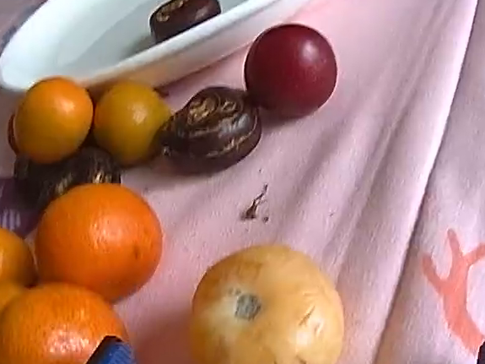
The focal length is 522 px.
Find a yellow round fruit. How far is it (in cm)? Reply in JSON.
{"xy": [268, 321], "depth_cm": 12.2}
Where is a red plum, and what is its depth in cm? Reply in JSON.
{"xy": [290, 69], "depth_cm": 20.1}
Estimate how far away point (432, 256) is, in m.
0.153
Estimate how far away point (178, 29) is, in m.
0.260
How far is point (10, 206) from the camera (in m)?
0.250
